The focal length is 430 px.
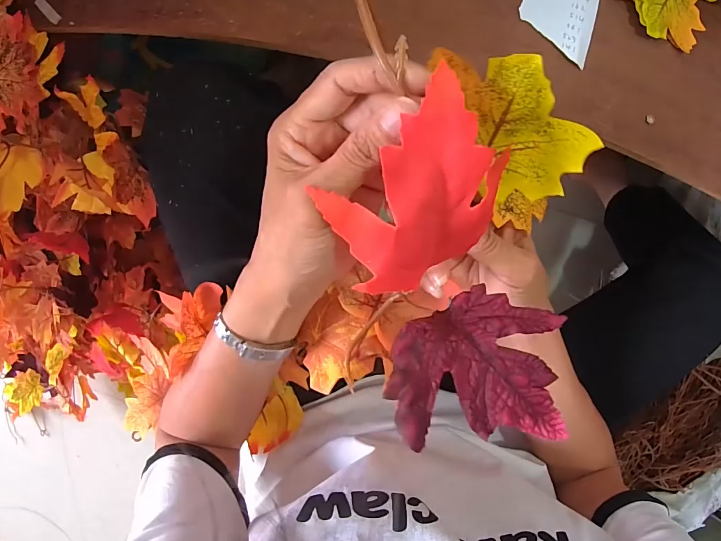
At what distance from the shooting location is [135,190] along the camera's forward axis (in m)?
0.381

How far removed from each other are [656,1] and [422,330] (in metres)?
0.356

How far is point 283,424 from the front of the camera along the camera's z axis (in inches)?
14.70

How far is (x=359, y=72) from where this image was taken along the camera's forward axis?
0.541 feet

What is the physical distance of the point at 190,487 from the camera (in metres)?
0.247

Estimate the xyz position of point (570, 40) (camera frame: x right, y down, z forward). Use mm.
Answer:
(161, -182, 273)

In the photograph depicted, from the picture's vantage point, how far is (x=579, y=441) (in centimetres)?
31.4

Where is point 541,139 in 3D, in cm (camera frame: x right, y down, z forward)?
(8.8, -6.5, 19.1)

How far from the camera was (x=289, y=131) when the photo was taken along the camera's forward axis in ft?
0.615

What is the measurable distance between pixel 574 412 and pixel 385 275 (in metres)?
0.233

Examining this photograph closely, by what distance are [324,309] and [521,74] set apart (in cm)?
18.4

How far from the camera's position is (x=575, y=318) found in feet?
1.438

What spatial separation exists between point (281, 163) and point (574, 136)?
0.451ft

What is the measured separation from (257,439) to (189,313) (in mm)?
152

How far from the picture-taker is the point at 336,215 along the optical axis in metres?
0.172

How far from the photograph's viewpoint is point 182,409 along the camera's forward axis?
0.955ft

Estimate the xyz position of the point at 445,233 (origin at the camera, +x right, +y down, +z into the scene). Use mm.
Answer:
(38, -17, 190)
